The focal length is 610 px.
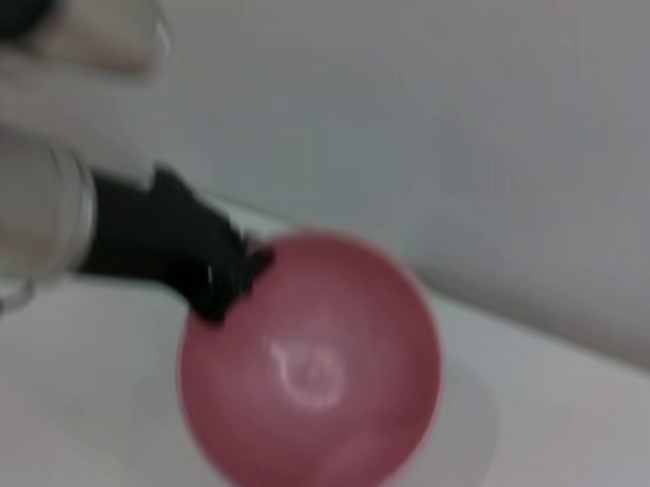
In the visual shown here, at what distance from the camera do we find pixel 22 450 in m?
0.46

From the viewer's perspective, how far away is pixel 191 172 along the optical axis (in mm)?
692

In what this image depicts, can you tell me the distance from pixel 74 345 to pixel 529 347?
0.39 metres

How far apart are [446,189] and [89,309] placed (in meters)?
0.35

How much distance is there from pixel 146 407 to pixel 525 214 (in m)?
0.32

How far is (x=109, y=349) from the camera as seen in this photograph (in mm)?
538

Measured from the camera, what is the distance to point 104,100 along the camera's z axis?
2.316ft

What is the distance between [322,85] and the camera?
494mm

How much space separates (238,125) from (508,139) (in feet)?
0.89

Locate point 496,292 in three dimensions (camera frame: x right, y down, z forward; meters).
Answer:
(0.137, 0.040, 0.514)

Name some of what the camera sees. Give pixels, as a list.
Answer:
- pink bowl (316, 401)

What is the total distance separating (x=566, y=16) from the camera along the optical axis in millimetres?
354

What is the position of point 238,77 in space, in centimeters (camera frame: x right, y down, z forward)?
(-8.3, -14.9, 54.7)

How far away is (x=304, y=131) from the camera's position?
0.54m

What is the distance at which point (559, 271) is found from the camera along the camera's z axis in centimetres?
46.1

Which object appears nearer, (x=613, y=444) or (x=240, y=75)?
(x=613, y=444)

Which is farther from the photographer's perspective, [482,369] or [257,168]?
[257,168]
